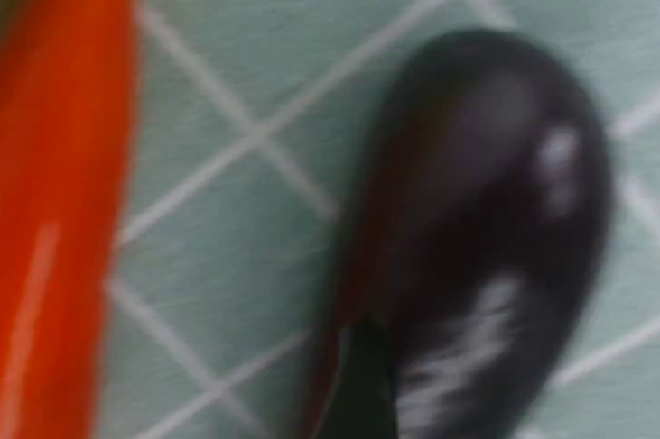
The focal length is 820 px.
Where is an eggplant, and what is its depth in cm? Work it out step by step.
Pixel: (474, 233)
Edges: (339, 253), (585, 305)
Apparent span = √((585 − 339)² + (305 − 253)²) = 251 px
True span ≈ 4.1 cm
Distance from the camera = focal length × true span / apparent span = 820 × 4.1 / 251 = 13.4 cm
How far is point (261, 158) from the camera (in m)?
0.163
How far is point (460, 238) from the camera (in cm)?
12.6
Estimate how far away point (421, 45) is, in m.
0.151
